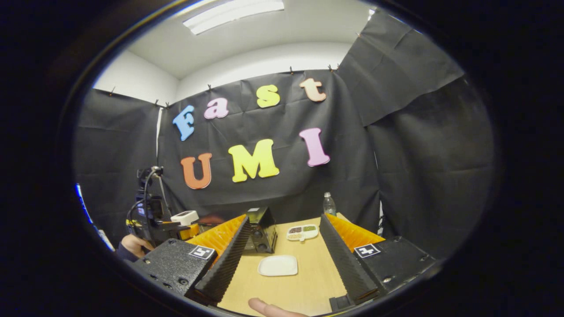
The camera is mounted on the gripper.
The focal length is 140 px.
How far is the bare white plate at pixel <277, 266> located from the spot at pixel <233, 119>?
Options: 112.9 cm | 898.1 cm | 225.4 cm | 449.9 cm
112.9 cm
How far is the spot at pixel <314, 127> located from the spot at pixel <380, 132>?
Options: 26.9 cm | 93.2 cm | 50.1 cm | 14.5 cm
50.1 cm
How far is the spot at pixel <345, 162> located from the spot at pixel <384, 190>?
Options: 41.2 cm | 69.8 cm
41.2 cm
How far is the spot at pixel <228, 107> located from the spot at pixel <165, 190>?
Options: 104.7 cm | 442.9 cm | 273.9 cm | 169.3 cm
104.7 cm
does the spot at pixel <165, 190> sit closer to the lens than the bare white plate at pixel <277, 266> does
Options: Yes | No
No
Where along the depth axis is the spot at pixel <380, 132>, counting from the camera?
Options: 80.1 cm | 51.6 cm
80.1 cm
